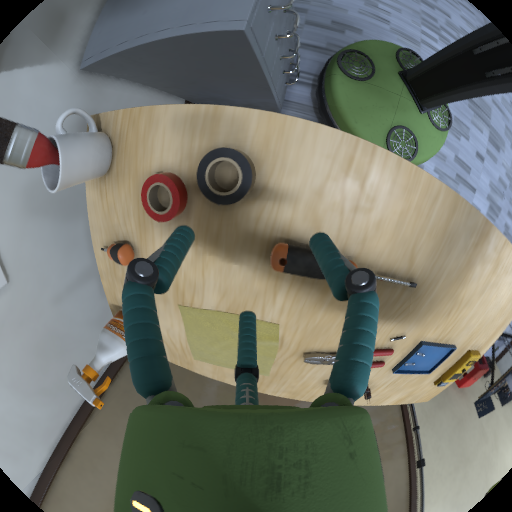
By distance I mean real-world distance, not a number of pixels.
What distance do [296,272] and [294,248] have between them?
0.087ft

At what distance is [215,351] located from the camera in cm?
37.3

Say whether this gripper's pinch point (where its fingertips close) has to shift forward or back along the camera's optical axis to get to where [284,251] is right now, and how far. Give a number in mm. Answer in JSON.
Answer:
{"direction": "forward", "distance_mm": 82}

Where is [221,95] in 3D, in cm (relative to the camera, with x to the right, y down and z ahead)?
(-12.7, -59.3, 56.6)

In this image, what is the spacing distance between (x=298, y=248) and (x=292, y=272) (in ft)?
0.089

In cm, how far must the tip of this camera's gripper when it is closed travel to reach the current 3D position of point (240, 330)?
4.7

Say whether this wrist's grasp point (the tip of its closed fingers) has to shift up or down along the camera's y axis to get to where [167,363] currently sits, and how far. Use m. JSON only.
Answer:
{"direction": "down", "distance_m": 0.023}

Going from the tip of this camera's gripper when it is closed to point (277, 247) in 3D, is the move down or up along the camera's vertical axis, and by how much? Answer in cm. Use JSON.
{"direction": "up", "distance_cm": 2.1}

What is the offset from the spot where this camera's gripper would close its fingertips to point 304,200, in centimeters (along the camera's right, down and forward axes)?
(5.7, -7.2, 7.9)

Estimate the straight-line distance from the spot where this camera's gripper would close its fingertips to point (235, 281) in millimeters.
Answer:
152

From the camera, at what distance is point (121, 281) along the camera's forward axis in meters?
0.339

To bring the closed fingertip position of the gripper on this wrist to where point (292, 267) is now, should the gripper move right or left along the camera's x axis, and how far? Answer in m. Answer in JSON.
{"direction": "right", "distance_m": 0.043}

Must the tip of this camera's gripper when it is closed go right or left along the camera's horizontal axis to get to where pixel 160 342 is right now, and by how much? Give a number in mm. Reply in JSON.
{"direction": "left", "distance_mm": 28}

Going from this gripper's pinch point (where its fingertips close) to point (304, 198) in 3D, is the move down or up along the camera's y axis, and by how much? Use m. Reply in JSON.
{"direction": "up", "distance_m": 0.074}

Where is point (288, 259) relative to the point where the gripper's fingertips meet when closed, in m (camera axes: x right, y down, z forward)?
(0.038, -0.008, 0.082)

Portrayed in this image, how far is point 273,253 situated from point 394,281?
0.166 meters

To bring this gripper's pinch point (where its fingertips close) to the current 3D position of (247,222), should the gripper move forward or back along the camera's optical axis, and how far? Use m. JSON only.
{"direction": "forward", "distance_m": 0.104}

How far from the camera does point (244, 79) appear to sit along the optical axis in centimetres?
37.8

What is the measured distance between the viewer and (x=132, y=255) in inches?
11.21

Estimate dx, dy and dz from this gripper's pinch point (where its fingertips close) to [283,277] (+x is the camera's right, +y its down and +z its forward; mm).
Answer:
(40, 16, 130)
